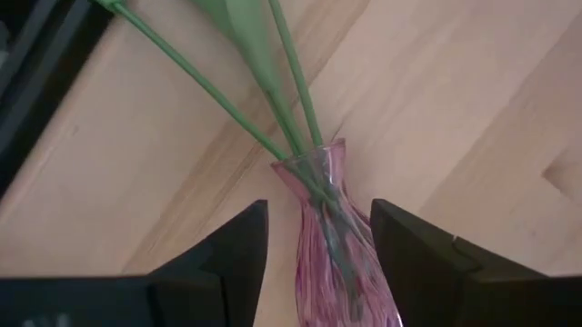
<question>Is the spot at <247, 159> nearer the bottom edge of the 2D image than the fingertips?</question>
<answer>no</answer>
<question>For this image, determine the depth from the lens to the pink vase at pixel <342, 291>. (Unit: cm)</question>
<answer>14.6 cm</answer>
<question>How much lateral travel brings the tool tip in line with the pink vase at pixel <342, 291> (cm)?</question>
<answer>1.6 cm right</answer>
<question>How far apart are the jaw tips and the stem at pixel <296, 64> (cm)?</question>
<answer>7.8 cm</answer>
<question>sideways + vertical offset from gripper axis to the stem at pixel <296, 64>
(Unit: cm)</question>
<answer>0.7 cm left, 4.9 cm up</answer>
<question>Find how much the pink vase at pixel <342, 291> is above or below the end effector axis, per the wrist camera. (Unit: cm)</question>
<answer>5.6 cm down</answer>
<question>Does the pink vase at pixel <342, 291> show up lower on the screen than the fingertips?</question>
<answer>yes</answer>
